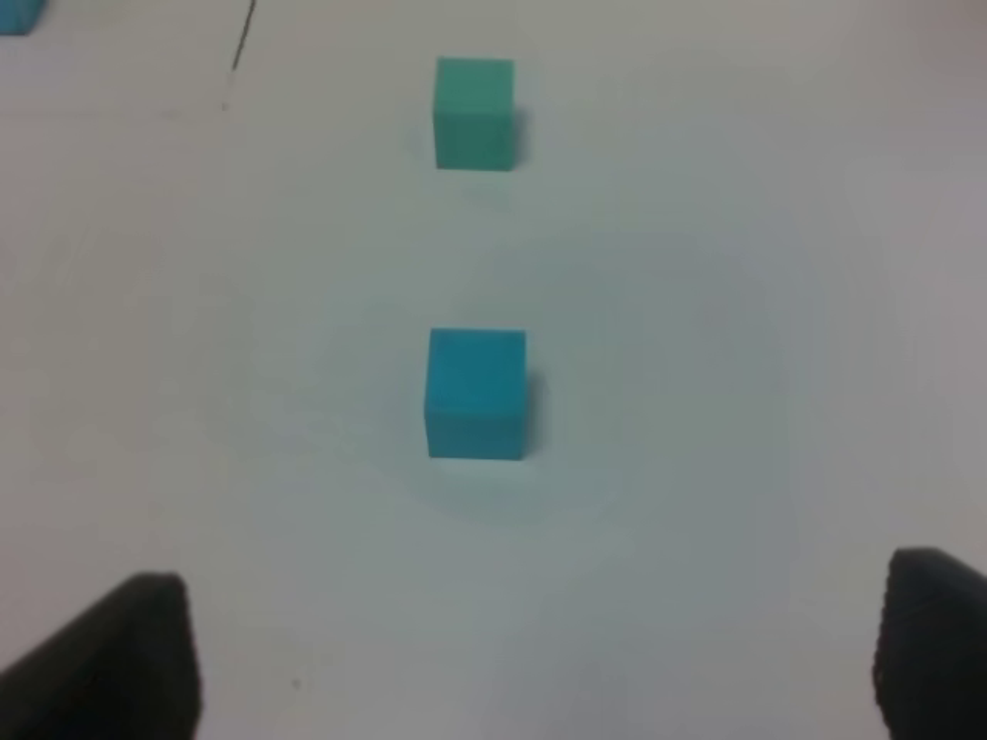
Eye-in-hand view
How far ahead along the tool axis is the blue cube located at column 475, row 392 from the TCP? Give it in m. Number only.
0.243
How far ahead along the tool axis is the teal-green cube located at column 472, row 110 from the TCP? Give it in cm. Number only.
38.9
